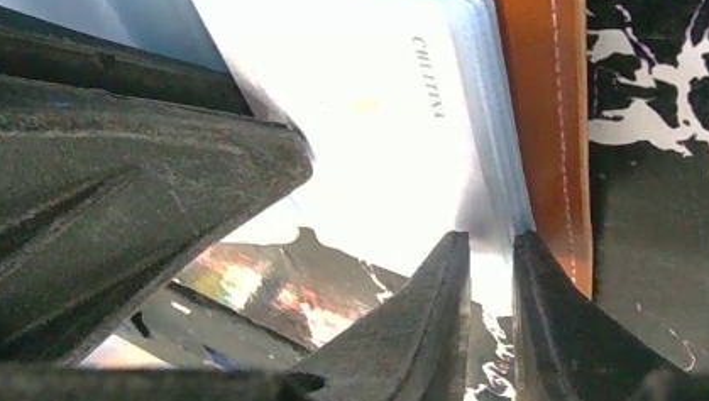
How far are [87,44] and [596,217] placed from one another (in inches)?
3.91

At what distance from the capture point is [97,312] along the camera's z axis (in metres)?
0.145

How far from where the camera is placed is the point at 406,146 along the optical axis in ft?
0.451

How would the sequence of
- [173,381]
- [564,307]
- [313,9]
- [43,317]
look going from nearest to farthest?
[173,381], [564,307], [313,9], [43,317]

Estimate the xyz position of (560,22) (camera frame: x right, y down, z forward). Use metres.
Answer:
(0.030, -0.026, 0.102)

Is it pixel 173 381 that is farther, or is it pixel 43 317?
pixel 43 317

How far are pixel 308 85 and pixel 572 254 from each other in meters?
0.062

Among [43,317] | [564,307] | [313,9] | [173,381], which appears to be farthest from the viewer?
[43,317]

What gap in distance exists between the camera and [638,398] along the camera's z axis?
37 mm

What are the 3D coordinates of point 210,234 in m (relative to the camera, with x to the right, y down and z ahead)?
(-0.027, 0.006, 0.152)

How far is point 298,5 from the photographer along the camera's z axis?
122 millimetres

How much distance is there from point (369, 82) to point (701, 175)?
0.058 m

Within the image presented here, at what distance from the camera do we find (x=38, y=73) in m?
0.138

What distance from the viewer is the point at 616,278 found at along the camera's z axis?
0.491 feet

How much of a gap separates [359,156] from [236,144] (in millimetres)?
24

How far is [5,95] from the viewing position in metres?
0.119

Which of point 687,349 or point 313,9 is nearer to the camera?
point 313,9

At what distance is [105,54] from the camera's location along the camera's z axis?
0.469 ft

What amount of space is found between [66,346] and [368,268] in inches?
3.56

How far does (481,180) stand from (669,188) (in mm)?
34

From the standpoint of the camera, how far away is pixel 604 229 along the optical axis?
0.139 m

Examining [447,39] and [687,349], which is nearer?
[447,39]

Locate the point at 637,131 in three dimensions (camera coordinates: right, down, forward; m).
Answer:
(0.046, -0.011, 0.114)
